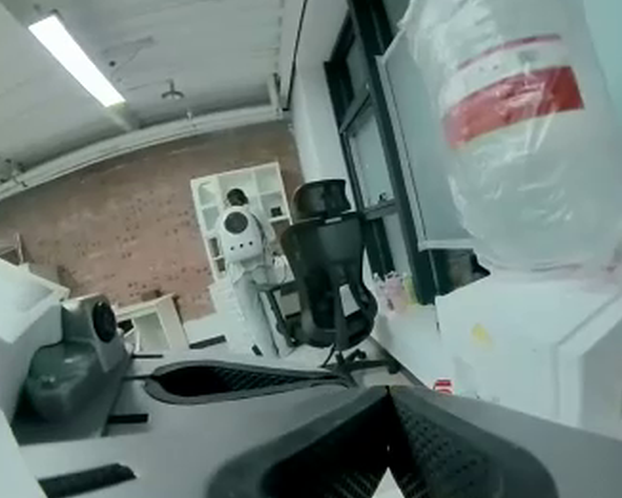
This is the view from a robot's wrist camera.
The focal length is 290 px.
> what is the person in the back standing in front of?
a white shelf unit
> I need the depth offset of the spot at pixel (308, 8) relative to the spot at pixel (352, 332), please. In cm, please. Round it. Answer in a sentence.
The additional distance from the camera to the spot at pixel (308, 8), beyond the spot at pixel (352, 332), is 28 cm.
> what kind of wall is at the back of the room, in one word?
brick
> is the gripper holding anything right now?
no, nothing visible
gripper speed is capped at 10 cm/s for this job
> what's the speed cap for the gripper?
the gripper speed is capped at 10 cm/s.
